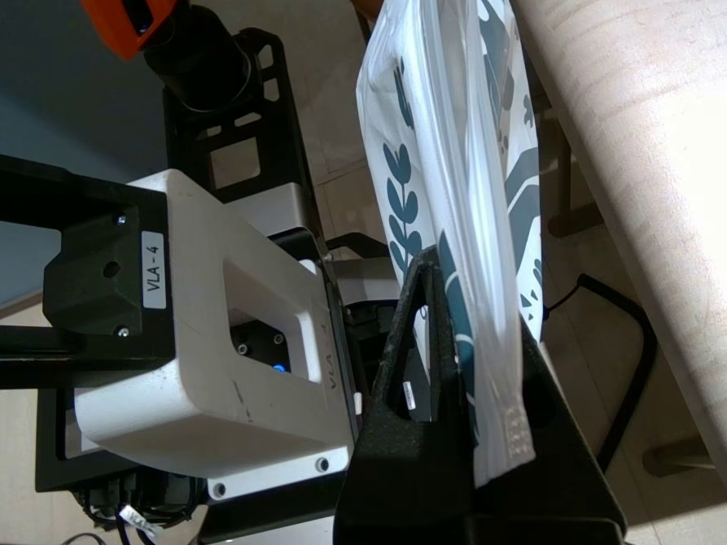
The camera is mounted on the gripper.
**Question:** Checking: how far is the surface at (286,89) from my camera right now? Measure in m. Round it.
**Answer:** It's about 0.61 meters away.

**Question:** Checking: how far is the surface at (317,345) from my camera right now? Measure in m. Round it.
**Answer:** It's about 0.46 meters away.

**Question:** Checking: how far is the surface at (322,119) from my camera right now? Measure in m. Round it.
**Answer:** It's about 1.38 meters away.

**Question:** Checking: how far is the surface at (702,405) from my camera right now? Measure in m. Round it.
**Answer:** It's about 0.24 meters away.

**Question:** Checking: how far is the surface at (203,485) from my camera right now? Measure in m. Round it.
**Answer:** It's about 0.48 meters away.

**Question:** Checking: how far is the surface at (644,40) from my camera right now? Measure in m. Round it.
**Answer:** It's about 0.27 meters away.

